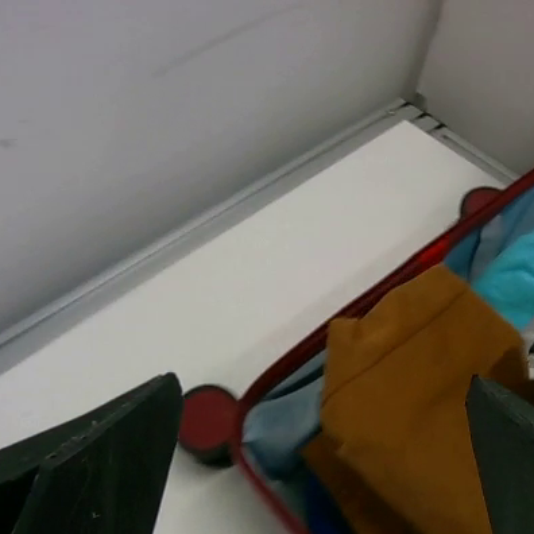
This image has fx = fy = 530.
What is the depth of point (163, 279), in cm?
50.3
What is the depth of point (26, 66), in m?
0.373
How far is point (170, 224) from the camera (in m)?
0.567
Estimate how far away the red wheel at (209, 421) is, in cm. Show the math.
Physical span: about 5.5 cm
Opposite edges: (204, 462), (215, 385)
Span in pixels = sqrt((215 - 204)^2 + (462 - 385)^2) = 78 px
Depth = focal length * physical span / span in pixels = 530 * 5.5 / 78 = 37.4 cm
